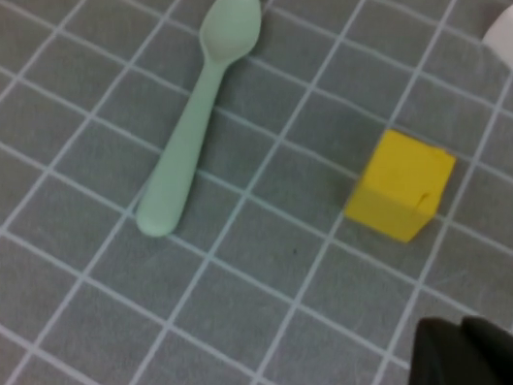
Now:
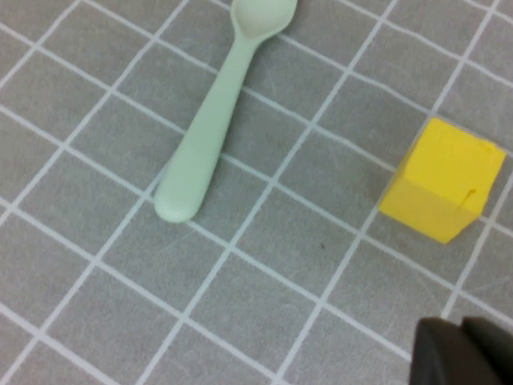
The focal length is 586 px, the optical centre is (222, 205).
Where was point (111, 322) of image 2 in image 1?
[100, 333]
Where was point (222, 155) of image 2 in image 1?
[198, 171]
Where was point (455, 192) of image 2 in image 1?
[410, 195]
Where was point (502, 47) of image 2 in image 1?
[452, 58]
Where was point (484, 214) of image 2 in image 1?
[441, 214]
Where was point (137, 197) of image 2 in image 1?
[119, 214]
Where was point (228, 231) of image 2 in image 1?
[206, 242]
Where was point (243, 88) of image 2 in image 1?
[215, 108]
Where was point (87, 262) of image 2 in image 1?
[75, 278]
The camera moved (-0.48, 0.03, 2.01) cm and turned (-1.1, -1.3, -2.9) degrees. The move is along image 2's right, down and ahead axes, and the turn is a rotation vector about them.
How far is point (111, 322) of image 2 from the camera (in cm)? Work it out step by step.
Match in image 1: (100, 333)
Lens distortion: small
Without the rotation = (100, 333) rotated by (1.1, 1.3, 2.9) degrees = (108, 315)
Disparity in y = 315 - 322 = -7 px, too small to triangulate
Estimated depth ≈ 25.8 cm
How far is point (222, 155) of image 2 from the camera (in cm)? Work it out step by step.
Match in image 1: (198, 171)
Lens distortion: small
Without the rotation = (198, 171) rotated by (1.1, 1.3, 2.9) degrees = (213, 159)
Disparity in x = 213 - 222 = -9 px, too small to triangulate
Estimated depth ≈ 29.1 cm
